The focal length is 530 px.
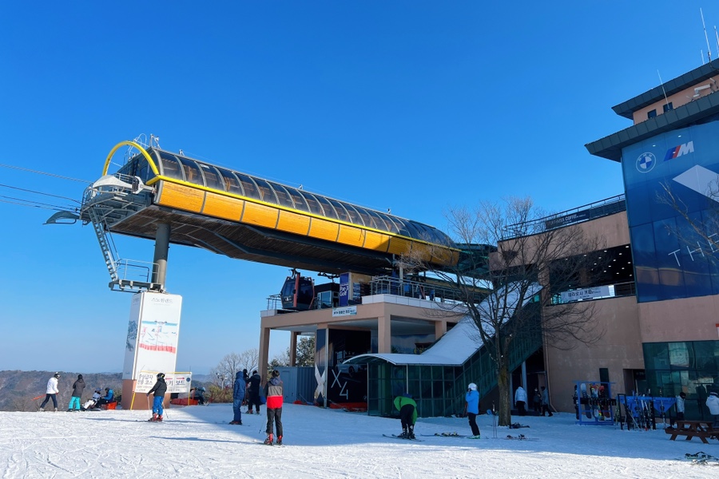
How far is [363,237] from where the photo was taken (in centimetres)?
3159

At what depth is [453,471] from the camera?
934cm

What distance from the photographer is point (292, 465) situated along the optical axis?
940cm

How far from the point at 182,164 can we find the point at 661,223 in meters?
21.7

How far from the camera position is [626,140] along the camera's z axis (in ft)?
81.1

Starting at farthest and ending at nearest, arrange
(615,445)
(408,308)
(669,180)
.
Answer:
(408,308) > (669,180) > (615,445)

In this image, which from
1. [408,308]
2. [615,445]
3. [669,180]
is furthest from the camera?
[408,308]

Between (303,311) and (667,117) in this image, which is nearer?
(667,117)

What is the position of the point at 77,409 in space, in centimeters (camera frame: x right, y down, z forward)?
(-1120, 673, 2086)

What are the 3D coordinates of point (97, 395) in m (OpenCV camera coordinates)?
(-11.39, 6.80, 22.89)

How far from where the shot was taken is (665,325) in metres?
22.1

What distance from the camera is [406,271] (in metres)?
34.3

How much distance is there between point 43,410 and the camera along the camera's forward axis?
824 inches

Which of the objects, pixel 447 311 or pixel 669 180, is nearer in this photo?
pixel 669 180

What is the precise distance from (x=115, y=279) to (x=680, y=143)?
25.7 metres

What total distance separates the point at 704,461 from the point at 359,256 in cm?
2374

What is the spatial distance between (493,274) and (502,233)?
177 cm

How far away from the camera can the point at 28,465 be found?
8.88m

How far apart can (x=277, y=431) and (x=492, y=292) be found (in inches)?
466

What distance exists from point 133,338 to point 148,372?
1.65 meters

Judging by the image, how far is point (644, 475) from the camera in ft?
30.7

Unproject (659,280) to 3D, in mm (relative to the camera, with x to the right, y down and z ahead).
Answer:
(12867, 1765, 22562)
